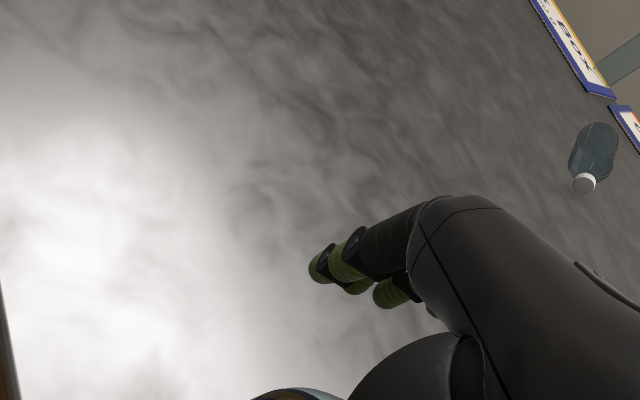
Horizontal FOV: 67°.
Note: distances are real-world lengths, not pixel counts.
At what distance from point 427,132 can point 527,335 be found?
0.556 m

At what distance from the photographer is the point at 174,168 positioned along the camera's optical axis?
37.6 cm

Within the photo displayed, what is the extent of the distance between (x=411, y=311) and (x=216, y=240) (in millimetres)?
195

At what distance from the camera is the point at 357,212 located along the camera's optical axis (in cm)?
47.1

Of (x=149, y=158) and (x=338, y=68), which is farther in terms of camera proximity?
(x=338, y=68)

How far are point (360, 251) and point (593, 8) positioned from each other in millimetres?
2481

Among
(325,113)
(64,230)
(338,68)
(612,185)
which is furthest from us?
(612,185)

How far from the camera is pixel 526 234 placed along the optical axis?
114 mm

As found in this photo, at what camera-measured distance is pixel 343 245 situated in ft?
0.632

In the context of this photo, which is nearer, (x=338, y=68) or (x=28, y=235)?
(x=28, y=235)

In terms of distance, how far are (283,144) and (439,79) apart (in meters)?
0.351

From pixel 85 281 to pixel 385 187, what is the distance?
1.017 feet

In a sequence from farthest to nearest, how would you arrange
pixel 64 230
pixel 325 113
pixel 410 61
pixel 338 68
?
pixel 410 61 → pixel 338 68 → pixel 325 113 → pixel 64 230

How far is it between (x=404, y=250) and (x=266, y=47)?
410 mm

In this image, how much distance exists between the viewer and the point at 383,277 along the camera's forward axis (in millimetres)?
179

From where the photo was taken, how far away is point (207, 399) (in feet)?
1.008

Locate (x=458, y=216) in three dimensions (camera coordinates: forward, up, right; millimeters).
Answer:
(124, -4, 35)

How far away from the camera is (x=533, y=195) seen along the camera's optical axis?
0.705 meters

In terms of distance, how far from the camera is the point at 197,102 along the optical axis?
1.383ft

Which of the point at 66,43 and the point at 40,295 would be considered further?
the point at 66,43

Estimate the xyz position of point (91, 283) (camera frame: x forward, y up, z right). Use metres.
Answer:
(0.301, -0.052, -0.141)

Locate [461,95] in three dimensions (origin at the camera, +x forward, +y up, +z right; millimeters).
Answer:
(727, 156, 211)

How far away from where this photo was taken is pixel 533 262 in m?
0.101
